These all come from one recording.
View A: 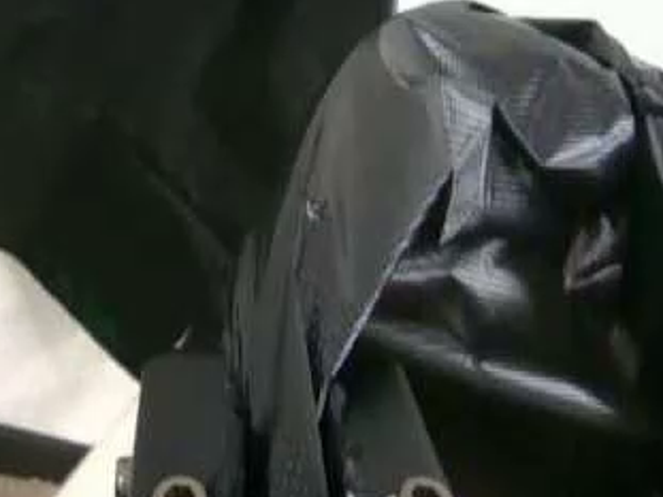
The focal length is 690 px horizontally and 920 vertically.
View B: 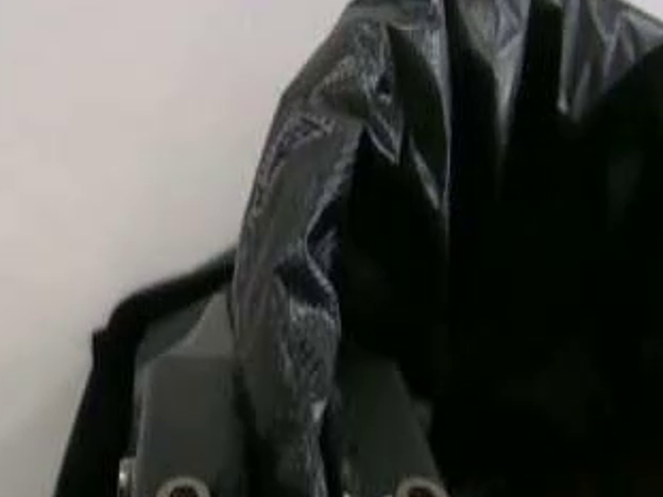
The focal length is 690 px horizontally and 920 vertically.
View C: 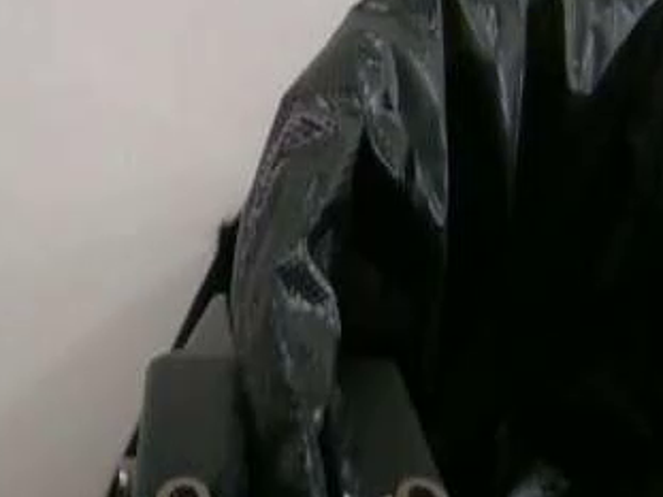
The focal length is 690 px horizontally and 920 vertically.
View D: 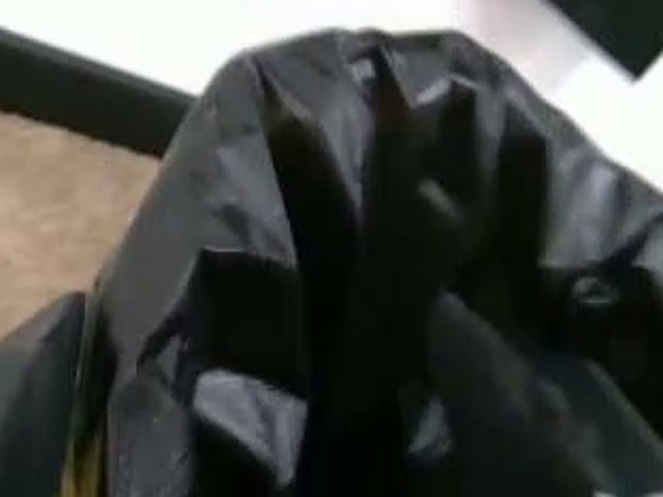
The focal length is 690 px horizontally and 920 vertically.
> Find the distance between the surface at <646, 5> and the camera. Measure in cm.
50.6 centimetres
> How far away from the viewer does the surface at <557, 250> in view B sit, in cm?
19.5 centimetres
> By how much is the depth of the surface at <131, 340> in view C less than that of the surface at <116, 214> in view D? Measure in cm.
12.6 centimetres
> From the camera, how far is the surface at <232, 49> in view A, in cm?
40.9 centimetres
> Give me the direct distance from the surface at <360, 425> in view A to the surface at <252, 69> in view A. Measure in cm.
33.6 centimetres
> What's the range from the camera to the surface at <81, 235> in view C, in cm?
33.5 centimetres
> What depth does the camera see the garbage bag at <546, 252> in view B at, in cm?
19.3 centimetres
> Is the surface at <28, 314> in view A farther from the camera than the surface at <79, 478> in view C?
yep
